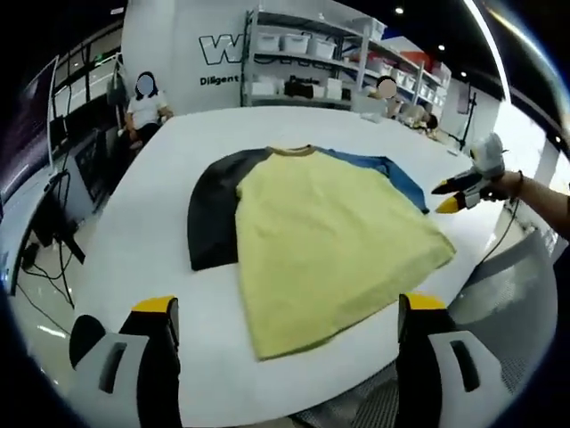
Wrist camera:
**Question:** how much further is the brownish collar @ (291, 151) than the garment @ (329, 241) from the cam
Answer in centimeters. Format: JSON
**Answer:** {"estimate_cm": 20.1}

**Question:** what's the gap in depth from the point at (320, 366) to the black sleeve @ (212, 209)
Answer in centimeters. Format: JSON
**Answer:** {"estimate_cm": 12.2}

**Question:** Distance of the blue sleeve @ (392, 174) from the lens (centimeters)? Format: JSON
**Answer:** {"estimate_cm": 43.1}

**Question:** depth of the point at (308, 85)
Answer in centimeters. Format: JSON
**Answer:** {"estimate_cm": 192.3}

**Question:** depth of the point at (239, 175)
Answer in centimeters. Format: JSON
**Answer:** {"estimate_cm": 35.6}

